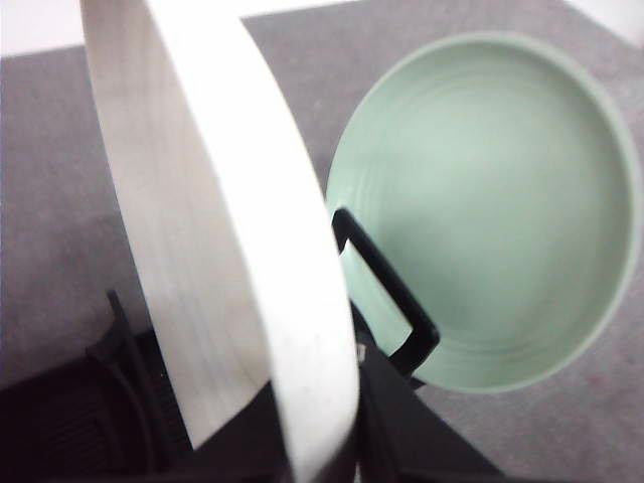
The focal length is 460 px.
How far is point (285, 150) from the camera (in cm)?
7.4
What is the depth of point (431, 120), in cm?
29.5
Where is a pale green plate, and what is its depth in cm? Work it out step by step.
Location: (493, 210)
Endpoints: (417, 51), (574, 358)
Span in the image = √((574 − 417)² + (358 − 51)²) = 345 px
Actual span ≈ 19.0 cm
Depth = focal length × actual span ÷ span in the image = 460 × 19.0 ÷ 345 = 25.3 cm
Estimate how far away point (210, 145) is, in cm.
6.5
